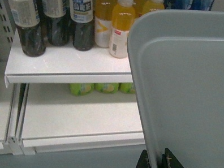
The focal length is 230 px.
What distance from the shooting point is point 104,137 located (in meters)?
0.848

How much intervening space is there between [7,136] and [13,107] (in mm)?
123

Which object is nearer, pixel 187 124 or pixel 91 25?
pixel 187 124

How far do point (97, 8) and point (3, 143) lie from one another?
55.3 cm

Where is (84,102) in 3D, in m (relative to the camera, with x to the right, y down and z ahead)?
(-0.110, 0.074, 0.935)

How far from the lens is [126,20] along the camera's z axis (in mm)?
638

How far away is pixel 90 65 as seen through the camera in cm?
70.0

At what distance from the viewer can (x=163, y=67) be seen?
138mm

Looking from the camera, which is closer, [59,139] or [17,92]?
[59,139]

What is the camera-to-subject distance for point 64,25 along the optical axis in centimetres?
70.3

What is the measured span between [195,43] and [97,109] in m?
0.778

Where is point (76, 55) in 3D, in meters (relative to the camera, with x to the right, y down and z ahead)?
(-0.107, -0.086, 0.725)

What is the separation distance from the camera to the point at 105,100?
946mm

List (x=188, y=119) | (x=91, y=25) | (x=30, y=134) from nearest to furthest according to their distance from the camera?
(x=188, y=119) → (x=91, y=25) → (x=30, y=134)

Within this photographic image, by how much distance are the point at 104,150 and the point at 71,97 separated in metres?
0.270

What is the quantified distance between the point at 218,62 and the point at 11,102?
896mm

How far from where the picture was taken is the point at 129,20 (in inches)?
25.21

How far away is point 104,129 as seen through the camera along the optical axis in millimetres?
857

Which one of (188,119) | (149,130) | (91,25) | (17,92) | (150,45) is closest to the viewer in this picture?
(149,130)

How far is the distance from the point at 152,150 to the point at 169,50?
7.9cm

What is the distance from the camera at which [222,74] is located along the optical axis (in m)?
0.139

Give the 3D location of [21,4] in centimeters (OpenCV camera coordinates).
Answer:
(-21.6, -19.0, 59.1)

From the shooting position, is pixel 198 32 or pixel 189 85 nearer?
pixel 189 85
